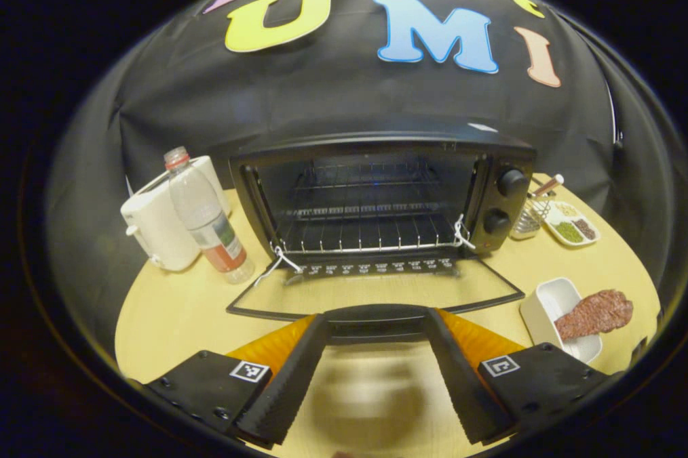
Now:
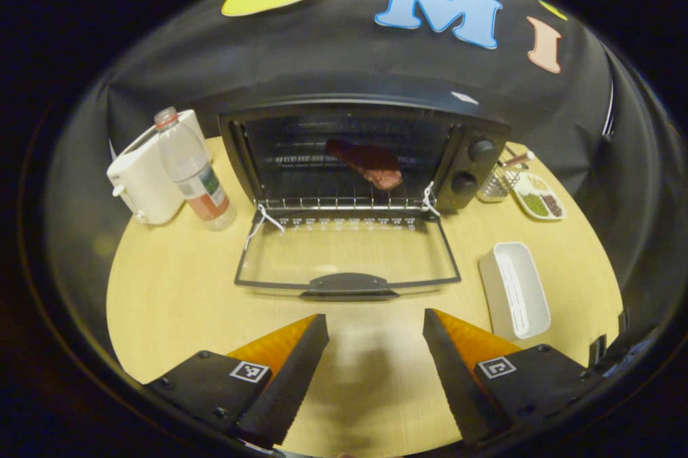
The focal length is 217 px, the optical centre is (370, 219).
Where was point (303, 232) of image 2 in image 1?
[326, 282]
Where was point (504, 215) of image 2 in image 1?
[540, 250]
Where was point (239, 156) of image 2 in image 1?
[253, 204]
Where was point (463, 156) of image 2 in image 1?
[493, 190]
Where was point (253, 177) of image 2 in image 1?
[268, 224]
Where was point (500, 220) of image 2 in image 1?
[537, 257]
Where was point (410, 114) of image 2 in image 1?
[432, 149]
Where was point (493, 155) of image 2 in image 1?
[522, 187]
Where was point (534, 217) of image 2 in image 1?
[569, 245]
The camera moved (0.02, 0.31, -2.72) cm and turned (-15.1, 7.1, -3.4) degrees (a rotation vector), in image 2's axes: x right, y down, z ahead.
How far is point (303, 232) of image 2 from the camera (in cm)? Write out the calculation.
In image 1: (326, 282)
Lens distortion: too large to triangulate
Estimated depth: about 31.2 cm
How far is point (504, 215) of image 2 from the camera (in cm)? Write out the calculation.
In image 1: (540, 250)
Lens distortion: too large to triangulate
Estimated depth: about 36.5 cm
